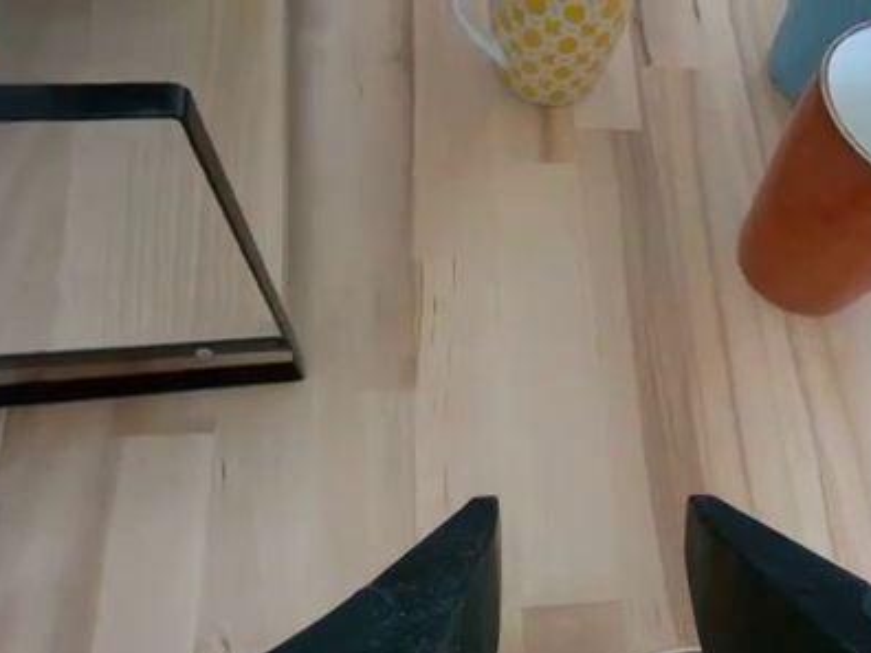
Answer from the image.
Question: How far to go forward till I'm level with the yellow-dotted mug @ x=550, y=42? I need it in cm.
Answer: That'd be 28.3cm.

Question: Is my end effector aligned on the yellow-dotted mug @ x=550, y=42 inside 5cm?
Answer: No.

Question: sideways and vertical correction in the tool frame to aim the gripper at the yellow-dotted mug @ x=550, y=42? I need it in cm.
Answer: You'd move 0.6cm left and 9.6cm up.

